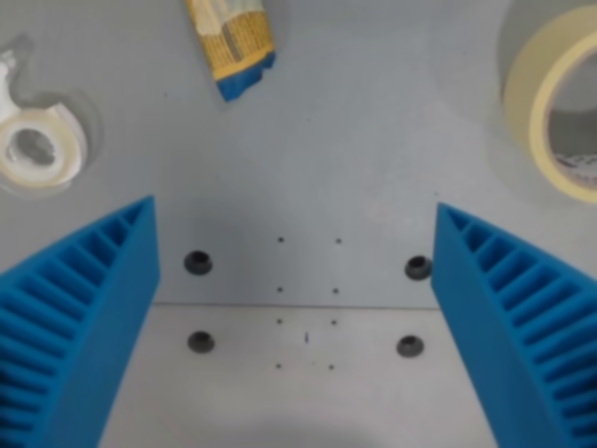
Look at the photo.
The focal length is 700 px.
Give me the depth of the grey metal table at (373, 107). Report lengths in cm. about 40.0cm
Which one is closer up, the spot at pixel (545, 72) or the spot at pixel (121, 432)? the spot at pixel (545, 72)
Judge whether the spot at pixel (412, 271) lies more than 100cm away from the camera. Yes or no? no
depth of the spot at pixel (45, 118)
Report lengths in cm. about 39.4cm
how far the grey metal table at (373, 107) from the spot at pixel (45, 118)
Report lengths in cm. about 18.5cm
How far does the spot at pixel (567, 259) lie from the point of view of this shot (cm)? about 44.4cm
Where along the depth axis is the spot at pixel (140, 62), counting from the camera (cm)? about 38.9cm
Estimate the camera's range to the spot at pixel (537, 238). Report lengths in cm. about 43.7cm
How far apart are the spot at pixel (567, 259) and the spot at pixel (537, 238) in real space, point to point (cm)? about 2.6cm
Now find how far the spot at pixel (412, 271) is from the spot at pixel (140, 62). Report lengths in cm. about 21.1cm
